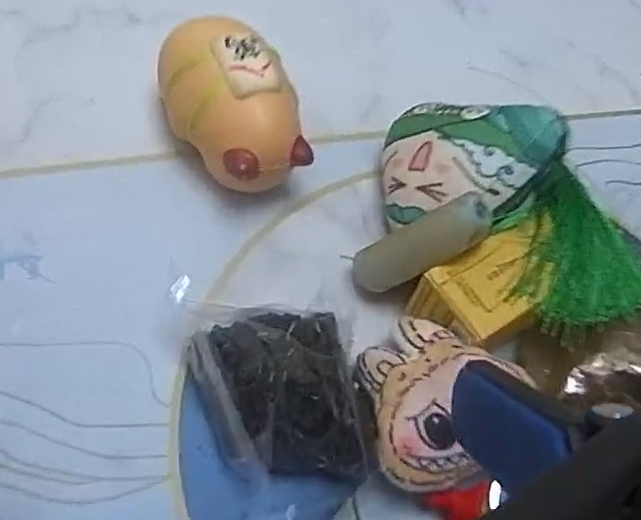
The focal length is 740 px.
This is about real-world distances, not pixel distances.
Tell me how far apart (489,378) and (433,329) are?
3.96 inches

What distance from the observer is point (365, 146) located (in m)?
0.312

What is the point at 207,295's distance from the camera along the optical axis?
9.89 inches

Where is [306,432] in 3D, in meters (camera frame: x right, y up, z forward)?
(-0.003, -0.049, 0.209)

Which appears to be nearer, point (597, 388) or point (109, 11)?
point (597, 388)

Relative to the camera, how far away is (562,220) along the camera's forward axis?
0.259m

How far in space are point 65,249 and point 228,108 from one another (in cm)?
7.5

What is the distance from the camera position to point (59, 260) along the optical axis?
0.801 feet

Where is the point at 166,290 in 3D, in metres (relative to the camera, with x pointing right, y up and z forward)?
(-0.052, -0.011, 0.249)

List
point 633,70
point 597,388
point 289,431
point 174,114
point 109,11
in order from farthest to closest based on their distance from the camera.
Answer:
point 633,70 → point 109,11 → point 174,114 → point 597,388 → point 289,431

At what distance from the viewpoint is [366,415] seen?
0.723ft

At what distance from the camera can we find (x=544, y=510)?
3.00 inches

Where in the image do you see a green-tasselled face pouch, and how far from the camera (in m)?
(473, 161), 0.254 m

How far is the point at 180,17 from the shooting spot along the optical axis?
0.335m

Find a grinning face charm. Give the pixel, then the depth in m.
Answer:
[417, 424], 0.210 m

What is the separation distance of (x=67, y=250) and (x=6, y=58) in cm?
10.8

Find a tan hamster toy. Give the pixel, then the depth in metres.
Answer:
[227, 115], 0.251 metres

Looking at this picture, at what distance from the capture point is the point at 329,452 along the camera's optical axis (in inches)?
8.29

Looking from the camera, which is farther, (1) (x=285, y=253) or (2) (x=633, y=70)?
(2) (x=633, y=70)

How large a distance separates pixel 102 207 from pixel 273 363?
9.5 centimetres
